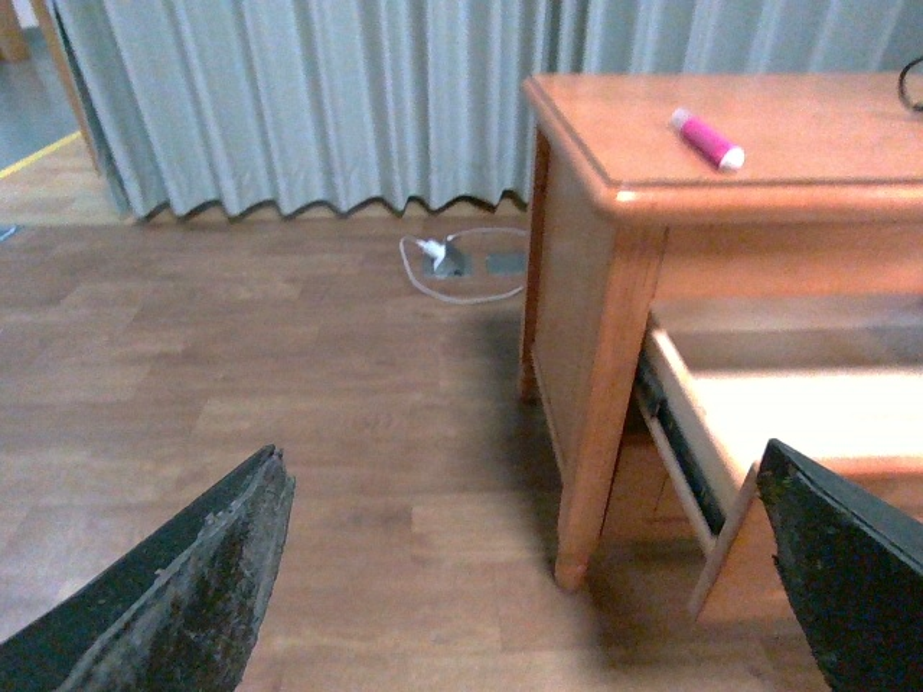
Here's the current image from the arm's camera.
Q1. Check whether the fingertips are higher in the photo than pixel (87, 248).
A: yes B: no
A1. B

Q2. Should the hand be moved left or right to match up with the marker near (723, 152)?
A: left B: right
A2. B

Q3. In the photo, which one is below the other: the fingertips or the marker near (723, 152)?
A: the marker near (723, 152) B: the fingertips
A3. B

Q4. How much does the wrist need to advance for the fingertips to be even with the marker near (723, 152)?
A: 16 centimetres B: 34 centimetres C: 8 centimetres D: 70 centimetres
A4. B

